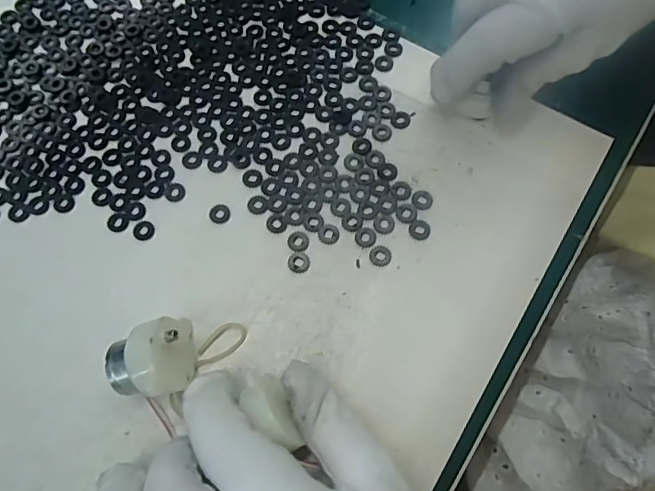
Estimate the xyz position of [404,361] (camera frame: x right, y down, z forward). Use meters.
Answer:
(0.035, 0.054, 0.220)

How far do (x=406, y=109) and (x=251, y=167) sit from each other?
9.2 cm

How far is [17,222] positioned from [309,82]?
17.4 centimetres

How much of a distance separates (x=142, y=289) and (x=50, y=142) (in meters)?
0.104

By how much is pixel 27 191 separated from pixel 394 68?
21.4cm

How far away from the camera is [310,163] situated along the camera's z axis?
0.256 m

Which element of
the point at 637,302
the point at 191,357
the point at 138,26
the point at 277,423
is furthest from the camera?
the point at 138,26

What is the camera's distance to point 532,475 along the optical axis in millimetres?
314

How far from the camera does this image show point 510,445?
1.053 feet

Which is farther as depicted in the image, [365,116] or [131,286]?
[365,116]

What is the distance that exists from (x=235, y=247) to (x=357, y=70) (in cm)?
12.7

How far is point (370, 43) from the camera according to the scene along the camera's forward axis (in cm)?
28.3

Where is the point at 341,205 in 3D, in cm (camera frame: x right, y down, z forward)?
(0.7, -2.1, 24.7)

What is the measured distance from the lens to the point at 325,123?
0.868 ft

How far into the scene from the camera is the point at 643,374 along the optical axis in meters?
0.259

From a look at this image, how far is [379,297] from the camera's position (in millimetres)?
229

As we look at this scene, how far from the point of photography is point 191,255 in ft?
0.791

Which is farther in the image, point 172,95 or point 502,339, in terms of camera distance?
point 172,95

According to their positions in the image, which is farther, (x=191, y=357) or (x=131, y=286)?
(x=131, y=286)

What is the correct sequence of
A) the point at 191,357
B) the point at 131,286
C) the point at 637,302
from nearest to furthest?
the point at 191,357 → the point at 131,286 → the point at 637,302

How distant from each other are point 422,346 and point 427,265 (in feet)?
0.129

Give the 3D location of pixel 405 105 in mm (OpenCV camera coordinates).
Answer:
(44, -79, 268)

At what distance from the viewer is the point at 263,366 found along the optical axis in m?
0.221
